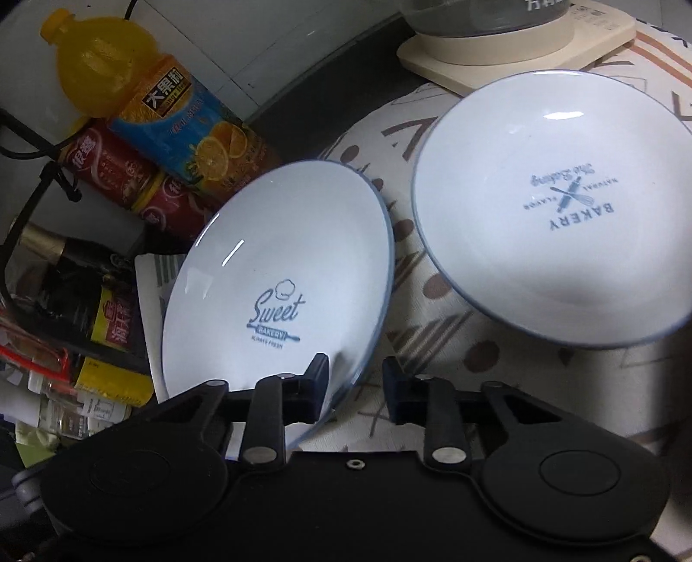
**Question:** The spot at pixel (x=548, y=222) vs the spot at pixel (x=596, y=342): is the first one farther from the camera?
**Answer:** Yes

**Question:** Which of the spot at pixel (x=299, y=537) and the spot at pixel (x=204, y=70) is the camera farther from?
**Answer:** The spot at pixel (x=204, y=70)

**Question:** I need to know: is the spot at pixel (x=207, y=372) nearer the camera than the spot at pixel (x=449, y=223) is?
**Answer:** No

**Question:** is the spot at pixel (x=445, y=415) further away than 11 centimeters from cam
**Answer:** No

